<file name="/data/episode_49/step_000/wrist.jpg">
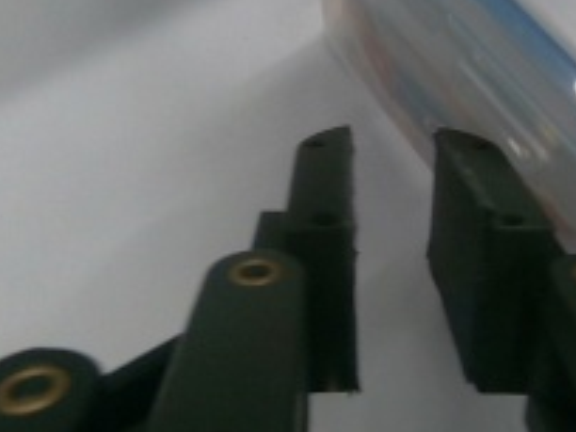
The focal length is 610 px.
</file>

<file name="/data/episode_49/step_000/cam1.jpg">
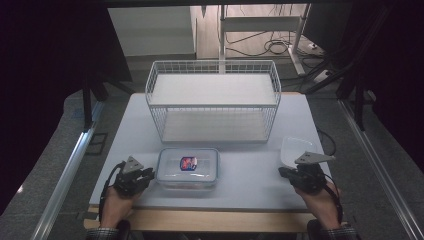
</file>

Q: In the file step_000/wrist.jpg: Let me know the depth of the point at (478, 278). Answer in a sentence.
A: Along the camera's viewing axis, the point at (478, 278) is 8.1 cm out.
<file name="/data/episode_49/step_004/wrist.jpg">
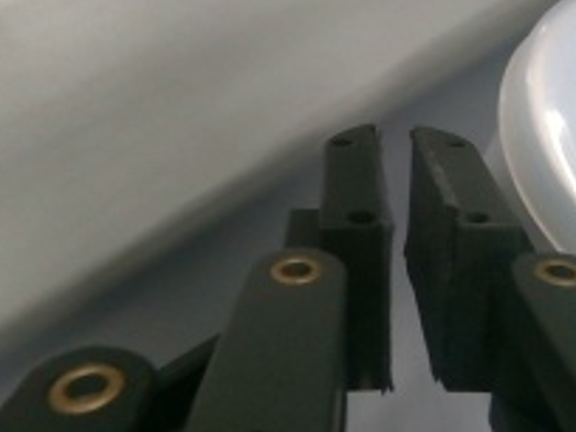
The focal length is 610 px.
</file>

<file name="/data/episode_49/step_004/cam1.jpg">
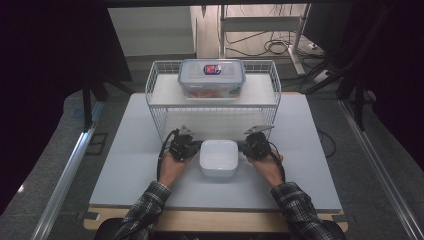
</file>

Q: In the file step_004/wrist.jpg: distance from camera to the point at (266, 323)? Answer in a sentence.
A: The distance between the camera and the point at (266, 323) comes out to 6.8 cm.
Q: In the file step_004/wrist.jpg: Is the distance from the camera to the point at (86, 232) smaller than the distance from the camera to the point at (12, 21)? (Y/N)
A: Y
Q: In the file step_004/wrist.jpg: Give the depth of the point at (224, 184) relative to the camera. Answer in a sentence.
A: Seen from the camera, the point at (224, 184) lies at a depth of 12.6 cm.
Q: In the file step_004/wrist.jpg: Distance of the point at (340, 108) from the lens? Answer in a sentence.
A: Along the camera's viewing axis, the point at (340, 108) is 13.5 cm out.
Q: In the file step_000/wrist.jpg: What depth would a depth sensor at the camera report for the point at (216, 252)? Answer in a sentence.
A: Measured from the camera, the point at (216, 252) is 14.3 cm away.
